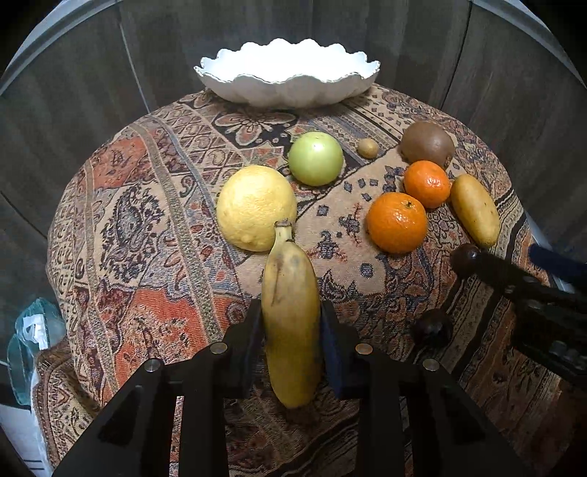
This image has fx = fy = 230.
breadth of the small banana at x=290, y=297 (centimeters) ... 2.7
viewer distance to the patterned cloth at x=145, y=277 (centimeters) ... 14.9
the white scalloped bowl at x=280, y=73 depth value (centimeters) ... 31.9
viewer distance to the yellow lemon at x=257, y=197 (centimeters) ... 13.0
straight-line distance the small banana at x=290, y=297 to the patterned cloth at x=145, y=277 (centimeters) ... 12.1
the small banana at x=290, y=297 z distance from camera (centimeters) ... 10.3
